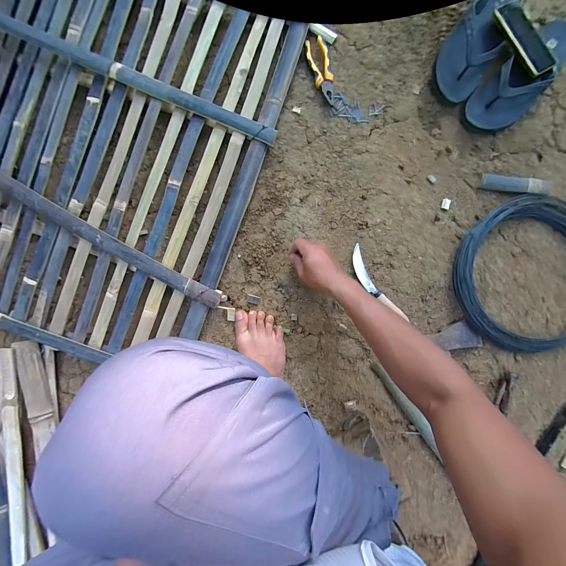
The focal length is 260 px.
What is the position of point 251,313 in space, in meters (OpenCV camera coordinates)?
(-0.070, 0.068, 0.574)

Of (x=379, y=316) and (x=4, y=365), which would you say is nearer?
(x=379, y=316)

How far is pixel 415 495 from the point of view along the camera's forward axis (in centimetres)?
56.4

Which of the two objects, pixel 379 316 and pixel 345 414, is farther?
pixel 345 414

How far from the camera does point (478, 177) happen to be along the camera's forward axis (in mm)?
591

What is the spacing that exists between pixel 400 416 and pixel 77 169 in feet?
3.021

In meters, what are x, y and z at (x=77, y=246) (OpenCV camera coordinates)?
(-0.467, -0.084, 0.582)

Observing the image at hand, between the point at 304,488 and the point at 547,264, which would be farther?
the point at 547,264

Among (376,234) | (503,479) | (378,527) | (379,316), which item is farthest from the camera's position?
(376,234)

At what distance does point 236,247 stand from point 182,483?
49.2 cm

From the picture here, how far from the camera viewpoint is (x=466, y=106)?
57.1cm

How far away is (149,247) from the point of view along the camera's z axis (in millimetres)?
563

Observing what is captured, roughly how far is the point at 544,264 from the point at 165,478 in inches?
31.60

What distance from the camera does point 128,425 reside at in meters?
0.137

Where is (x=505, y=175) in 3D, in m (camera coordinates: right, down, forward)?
(0.513, -0.248, 0.591)

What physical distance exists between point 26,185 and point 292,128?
608 millimetres

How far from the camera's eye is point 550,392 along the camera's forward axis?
1.834ft

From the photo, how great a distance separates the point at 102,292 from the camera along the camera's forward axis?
574 mm

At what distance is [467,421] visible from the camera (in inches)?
10.32

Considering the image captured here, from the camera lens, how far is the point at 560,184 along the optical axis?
58.1cm

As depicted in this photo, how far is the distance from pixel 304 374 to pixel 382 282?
268mm

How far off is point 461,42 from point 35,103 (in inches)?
37.36

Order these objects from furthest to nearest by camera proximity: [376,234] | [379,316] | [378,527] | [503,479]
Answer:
[376,234] → [379,316] → [378,527] → [503,479]
